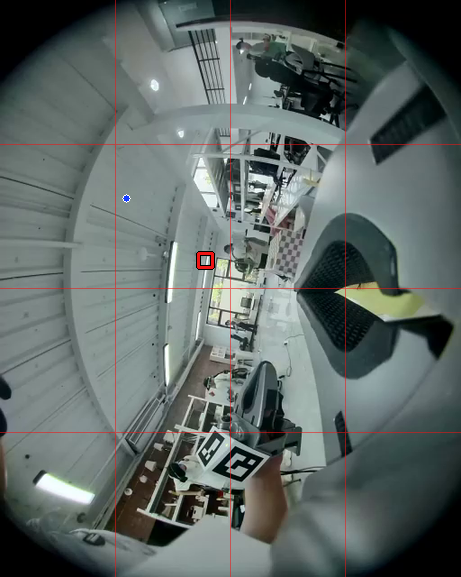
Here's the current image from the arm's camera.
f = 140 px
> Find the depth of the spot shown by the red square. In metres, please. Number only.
4.93
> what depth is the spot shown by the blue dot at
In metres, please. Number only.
1.38
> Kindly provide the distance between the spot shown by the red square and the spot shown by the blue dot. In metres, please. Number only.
3.59
